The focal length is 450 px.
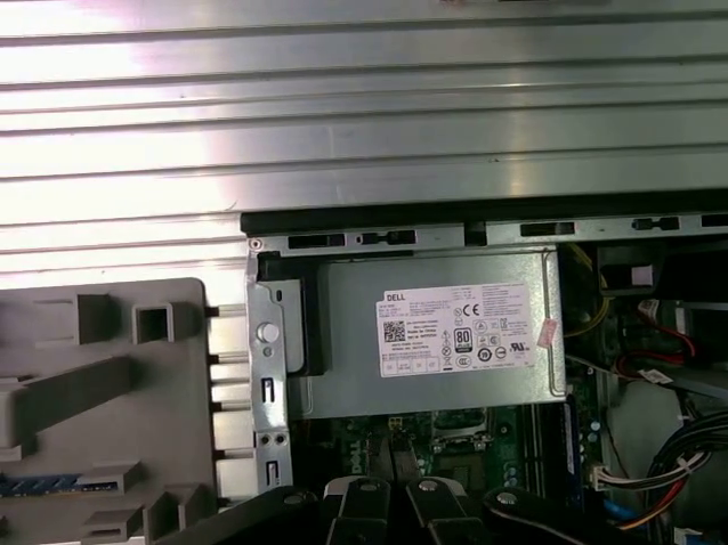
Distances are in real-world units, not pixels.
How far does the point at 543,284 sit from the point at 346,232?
0.103 metres

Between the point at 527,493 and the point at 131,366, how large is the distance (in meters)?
0.348

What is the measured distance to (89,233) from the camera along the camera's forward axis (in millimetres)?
379

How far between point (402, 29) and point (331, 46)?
6.4 centimetres

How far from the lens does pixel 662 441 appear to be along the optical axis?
14.85 inches

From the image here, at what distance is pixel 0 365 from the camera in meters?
0.365

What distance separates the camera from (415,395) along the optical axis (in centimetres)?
22.4

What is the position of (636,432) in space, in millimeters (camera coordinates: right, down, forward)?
(231, 136, 377)

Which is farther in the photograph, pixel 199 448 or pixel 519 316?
pixel 199 448

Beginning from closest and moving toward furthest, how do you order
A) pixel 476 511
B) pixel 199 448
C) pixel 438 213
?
pixel 476 511 < pixel 438 213 < pixel 199 448

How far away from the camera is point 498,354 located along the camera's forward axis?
8.88 inches

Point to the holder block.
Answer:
[103, 411]

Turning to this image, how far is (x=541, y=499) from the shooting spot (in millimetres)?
106

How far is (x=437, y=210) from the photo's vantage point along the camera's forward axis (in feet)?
0.713

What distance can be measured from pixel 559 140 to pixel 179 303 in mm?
348

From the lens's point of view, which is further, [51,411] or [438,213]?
[51,411]

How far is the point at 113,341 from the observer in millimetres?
368

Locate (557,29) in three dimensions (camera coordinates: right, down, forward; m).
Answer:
(0.172, -0.216, 0.399)
